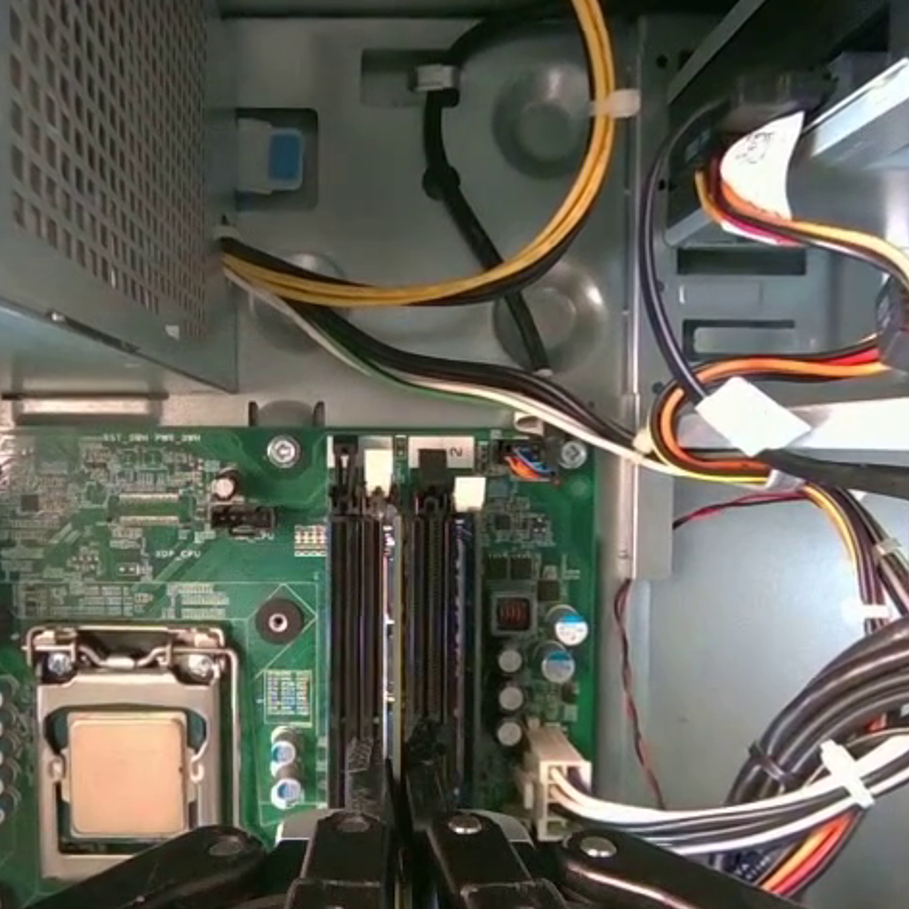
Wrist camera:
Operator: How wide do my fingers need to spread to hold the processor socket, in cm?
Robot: Maybe 3.0 cm.
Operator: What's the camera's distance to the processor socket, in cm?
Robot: About 19.0 cm.
